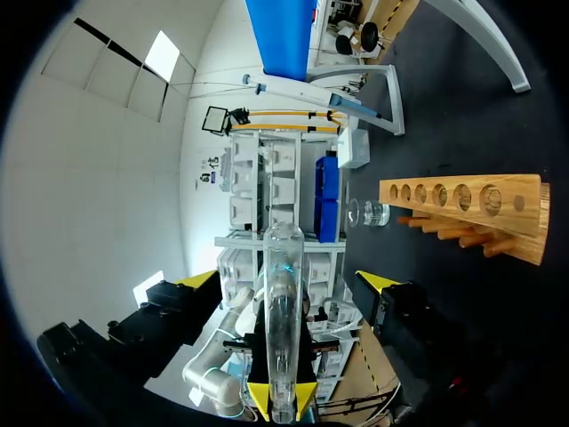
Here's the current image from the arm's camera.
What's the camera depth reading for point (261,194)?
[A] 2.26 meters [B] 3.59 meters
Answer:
A
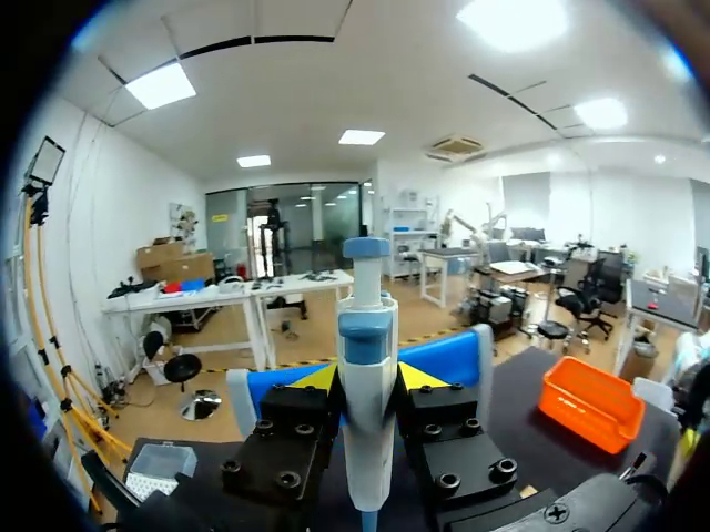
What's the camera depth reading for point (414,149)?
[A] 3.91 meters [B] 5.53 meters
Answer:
A
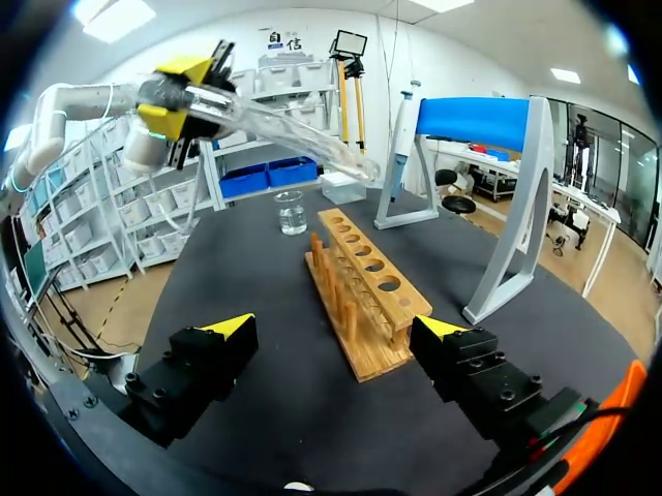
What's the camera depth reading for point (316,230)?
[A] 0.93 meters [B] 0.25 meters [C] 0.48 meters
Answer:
C
